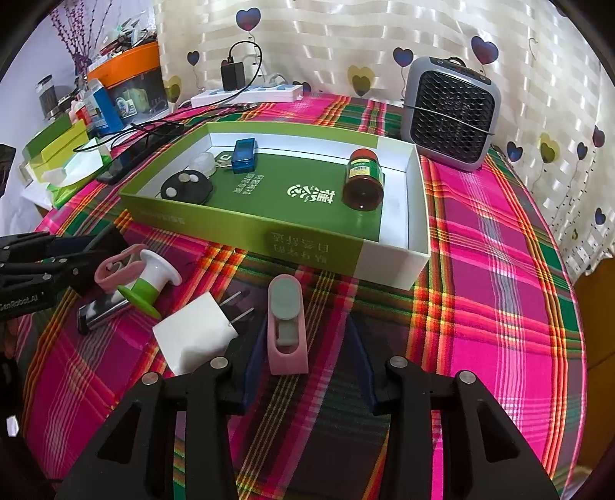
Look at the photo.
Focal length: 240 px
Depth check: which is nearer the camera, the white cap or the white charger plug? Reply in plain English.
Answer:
Should be the white charger plug.
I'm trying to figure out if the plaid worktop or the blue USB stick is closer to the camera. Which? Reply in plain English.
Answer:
The plaid worktop is the nearer one.
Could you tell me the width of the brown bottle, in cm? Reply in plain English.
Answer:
Roughly 2.8 cm.
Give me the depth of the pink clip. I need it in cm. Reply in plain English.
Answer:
I'd estimate 10.7 cm.
